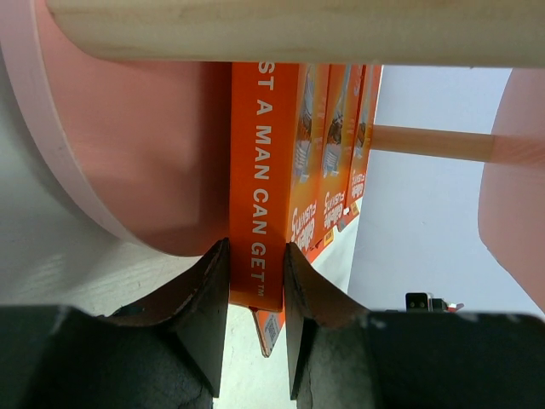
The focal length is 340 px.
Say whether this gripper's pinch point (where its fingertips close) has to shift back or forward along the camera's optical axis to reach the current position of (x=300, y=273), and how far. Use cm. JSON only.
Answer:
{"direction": "back", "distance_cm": 4.6}

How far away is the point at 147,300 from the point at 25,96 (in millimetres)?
64

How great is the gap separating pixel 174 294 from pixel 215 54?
0.06 meters

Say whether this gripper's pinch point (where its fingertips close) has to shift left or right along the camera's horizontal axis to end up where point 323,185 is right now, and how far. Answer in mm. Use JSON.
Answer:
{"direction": "right", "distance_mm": 41}

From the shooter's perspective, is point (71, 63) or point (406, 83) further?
point (406, 83)

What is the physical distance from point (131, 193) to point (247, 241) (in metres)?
0.05

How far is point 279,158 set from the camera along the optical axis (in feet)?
0.41

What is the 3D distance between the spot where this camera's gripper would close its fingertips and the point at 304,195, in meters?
0.05

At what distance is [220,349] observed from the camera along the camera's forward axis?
11.1 centimetres

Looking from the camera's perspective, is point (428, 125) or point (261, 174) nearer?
point (261, 174)

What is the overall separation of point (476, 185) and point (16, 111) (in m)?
0.81

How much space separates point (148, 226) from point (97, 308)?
5.1 cm

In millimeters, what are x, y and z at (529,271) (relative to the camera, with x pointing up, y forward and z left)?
(-38, 201, -157)

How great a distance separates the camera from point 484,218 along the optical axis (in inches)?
12.72

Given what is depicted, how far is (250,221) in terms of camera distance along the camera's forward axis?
5.31 inches

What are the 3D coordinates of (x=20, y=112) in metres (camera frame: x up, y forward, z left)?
(0.030, 0.103, 0.078)

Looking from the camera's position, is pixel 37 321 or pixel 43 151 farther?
pixel 43 151

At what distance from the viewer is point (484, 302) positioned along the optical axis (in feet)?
2.43

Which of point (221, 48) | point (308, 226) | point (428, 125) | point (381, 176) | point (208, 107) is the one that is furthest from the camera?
point (381, 176)

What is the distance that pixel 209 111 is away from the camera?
14.7 centimetres

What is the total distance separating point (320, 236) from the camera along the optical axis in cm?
25.0

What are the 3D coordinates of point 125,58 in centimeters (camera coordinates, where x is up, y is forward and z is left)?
(4.0, 8.9, 3.9)

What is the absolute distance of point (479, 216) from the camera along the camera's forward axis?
0.34 m

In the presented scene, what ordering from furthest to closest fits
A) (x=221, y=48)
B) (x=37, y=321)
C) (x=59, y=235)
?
(x=59, y=235) > (x=221, y=48) > (x=37, y=321)

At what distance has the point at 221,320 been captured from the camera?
11.6 centimetres

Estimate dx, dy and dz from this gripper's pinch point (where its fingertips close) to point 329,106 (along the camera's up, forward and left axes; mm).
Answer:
(80, 58, -41)

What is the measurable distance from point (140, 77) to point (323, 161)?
13.4cm
